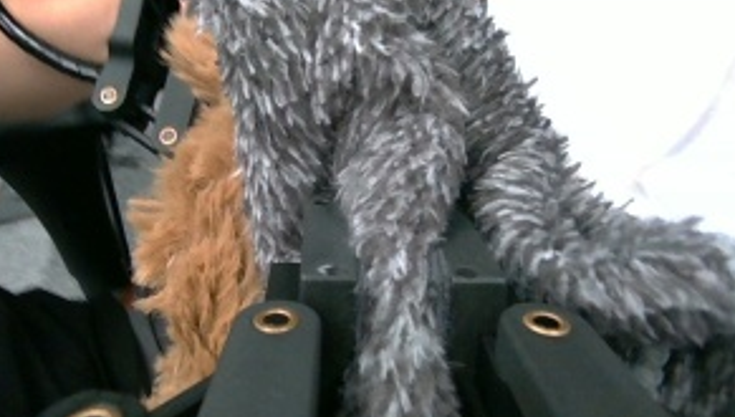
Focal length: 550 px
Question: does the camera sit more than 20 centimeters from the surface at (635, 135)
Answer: yes

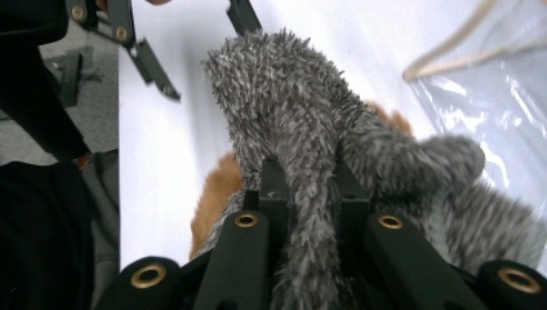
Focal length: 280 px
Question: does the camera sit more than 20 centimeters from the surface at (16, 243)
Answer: yes

